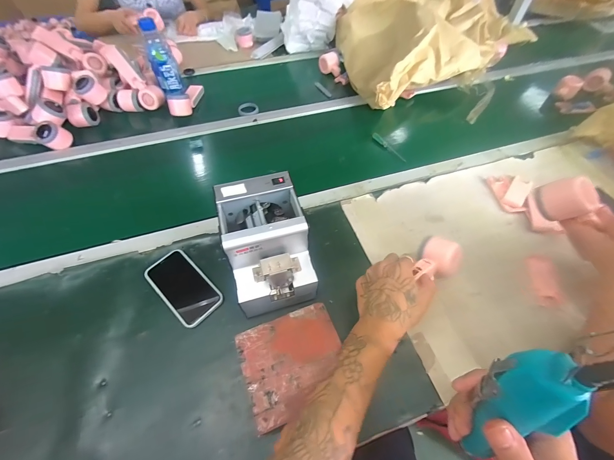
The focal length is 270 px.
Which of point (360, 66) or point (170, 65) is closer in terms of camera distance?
point (170, 65)

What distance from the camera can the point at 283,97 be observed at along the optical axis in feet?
3.75

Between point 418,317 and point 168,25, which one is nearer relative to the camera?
point 418,317

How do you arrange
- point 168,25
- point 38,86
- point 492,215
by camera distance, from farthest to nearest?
point 168,25 → point 38,86 → point 492,215

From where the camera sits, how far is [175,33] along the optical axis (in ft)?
3.51

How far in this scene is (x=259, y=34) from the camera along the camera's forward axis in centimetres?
106.3

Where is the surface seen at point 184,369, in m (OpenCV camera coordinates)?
(-0.189, 0.216, 0.419)

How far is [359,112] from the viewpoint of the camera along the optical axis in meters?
0.84

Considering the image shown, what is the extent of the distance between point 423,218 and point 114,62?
89.6 cm

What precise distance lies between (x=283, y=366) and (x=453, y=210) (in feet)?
1.53

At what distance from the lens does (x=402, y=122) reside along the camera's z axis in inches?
35.46

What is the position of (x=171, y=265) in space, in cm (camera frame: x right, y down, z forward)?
(-25.3, 6.7, 50.3)

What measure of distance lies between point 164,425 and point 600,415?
1.906ft

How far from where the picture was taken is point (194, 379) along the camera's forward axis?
16.26 inches

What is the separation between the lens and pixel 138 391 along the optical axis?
15.84 inches

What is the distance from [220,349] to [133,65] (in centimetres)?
79.9

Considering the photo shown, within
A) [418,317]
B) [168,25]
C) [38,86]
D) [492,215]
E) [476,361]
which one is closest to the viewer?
[418,317]

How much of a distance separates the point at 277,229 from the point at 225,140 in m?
0.83

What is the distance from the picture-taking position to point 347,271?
0.51 m

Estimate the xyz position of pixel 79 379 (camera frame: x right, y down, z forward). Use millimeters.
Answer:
(-344, 226, 408)

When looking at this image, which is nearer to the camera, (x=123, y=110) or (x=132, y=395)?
(x=132, y=395)

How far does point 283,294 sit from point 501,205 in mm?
529

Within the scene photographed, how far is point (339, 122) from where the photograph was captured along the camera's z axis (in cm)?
88.7
